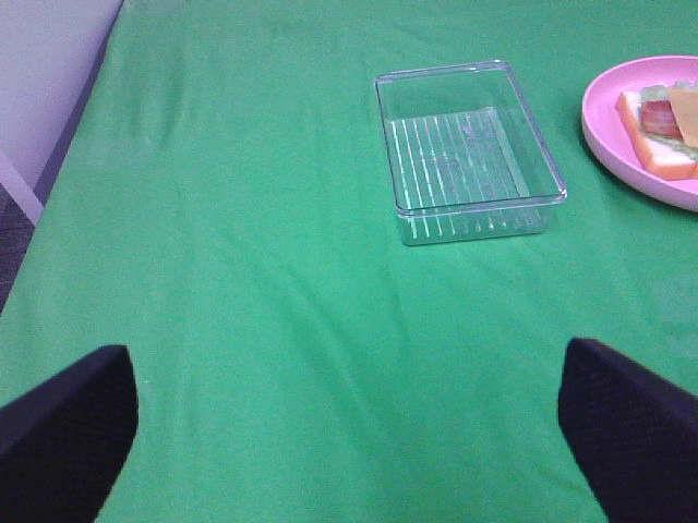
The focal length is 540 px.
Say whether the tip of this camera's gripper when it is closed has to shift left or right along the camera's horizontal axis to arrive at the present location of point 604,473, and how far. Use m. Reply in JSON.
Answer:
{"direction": "right", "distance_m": 0.050}

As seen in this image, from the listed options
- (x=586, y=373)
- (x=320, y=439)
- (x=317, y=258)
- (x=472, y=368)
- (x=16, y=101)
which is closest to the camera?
(x=586, y=373)

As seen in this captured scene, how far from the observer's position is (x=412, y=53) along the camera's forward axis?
2.112 ft

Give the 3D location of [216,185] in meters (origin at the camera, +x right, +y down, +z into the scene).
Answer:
(-0.126, -0.050, 0.520)

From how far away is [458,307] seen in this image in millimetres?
413

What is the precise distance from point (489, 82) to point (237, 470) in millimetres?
431

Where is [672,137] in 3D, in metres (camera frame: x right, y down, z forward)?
(0.284, -0.087, 0.474)

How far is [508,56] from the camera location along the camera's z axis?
0.627 meters

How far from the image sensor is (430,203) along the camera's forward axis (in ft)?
1.594

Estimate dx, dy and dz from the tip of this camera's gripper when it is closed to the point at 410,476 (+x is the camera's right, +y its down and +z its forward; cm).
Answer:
(4.0, 11.7, 21.6)

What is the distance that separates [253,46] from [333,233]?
33.3cm

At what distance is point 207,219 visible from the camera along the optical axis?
492mm

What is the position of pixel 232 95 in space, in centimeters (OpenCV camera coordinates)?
(-13.0, -16.2, 61.5)

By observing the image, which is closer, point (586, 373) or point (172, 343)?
point (586, 373)

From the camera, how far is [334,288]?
0.433 meters

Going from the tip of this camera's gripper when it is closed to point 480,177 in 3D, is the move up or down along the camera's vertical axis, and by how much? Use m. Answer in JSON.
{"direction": "up", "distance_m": 0.088}

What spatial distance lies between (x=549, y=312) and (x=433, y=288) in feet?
0.285

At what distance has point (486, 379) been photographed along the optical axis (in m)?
0.375

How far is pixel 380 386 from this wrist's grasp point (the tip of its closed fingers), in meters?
0.267

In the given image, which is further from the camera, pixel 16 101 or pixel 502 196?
pixel 16 101

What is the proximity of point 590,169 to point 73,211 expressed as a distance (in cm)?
48.3

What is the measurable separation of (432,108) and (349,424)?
0.345m

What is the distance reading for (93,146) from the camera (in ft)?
1.875

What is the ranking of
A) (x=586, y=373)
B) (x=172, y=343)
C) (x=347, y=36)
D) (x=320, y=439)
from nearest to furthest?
1. (x=586, y=373)
2. (x=320, y=439)
3. (x=172, y=343)
4. (x=347, y=36)

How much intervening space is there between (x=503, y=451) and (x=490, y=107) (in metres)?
0.354

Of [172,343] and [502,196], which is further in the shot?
[502,196]

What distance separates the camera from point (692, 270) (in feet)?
1.379
